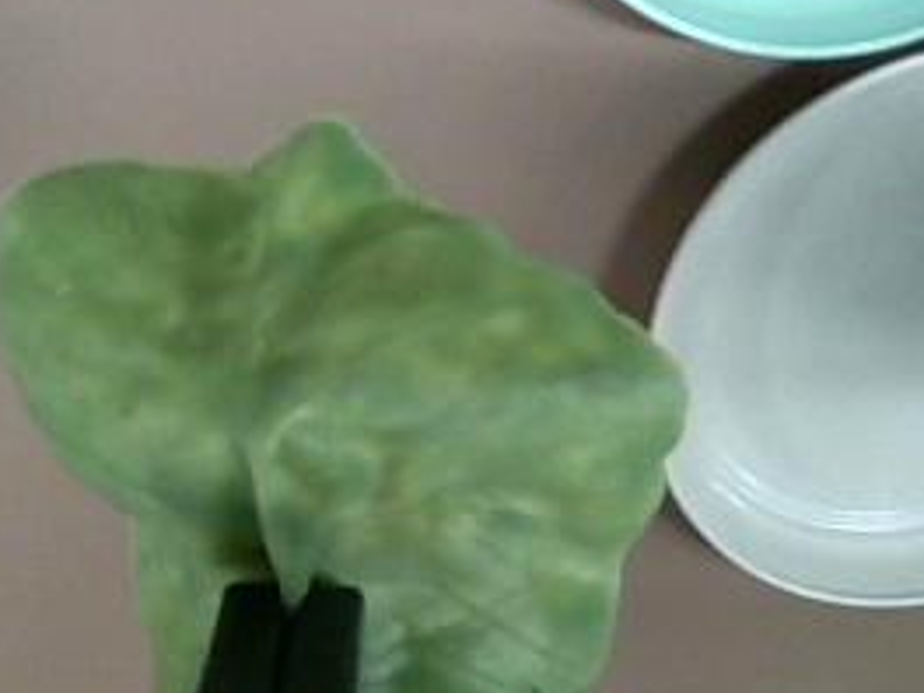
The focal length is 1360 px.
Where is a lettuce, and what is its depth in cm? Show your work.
Location: (348, 390)
Opposite edges: (3, 357), (651, 510)
Span in the image = √((651 - 3)² + (510 - 357)²) = 666 px
Physical span ≈ 7.7 cm
Distance from the camera = focal length · physical span / span in the image = 1360 · 7.7 / 666 = 15.7 cm
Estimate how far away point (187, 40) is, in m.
0.39
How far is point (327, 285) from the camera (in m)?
0.16
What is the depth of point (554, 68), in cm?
40.1
